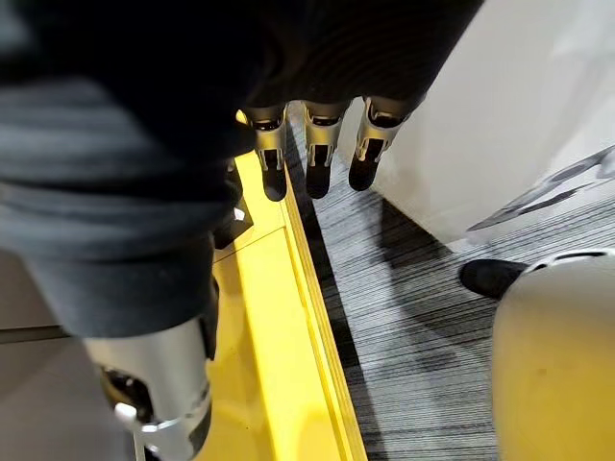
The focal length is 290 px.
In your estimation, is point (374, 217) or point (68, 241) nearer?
point (68, 241)

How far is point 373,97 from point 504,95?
0.152 meters

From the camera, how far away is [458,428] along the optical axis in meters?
0.495

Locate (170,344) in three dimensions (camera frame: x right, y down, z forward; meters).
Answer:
(-0.022, 0.018, 0.050)

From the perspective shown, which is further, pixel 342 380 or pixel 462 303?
pixel 462 303

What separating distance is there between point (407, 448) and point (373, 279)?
0.315 metres

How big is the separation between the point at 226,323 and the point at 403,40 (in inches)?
17.20

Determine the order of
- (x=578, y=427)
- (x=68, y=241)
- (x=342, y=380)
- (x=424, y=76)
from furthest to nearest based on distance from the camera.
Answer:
(x=342, y=380) > (x=578, y=427) > (x=424, y=76) > (x=68, y=241)

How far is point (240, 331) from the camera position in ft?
1.388

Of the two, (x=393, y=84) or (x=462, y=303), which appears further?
(x=462, y=303)

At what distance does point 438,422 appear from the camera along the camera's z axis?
0.512 m

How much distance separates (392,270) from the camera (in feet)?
1.908

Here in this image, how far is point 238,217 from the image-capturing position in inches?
16.38

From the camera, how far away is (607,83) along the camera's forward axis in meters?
0.160

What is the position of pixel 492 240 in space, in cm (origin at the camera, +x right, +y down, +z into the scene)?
(33.2, 0.0, 50.0)

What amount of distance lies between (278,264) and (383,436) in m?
0.430

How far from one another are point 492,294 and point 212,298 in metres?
0.488

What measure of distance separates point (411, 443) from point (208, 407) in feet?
2.028

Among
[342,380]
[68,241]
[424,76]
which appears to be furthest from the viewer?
[342,380]

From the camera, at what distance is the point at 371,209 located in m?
0.620

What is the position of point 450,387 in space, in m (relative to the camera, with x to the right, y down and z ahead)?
(0.264, 0.257, 0.508)

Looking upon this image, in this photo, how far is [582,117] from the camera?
7.08 inches

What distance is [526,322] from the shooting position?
128 mm
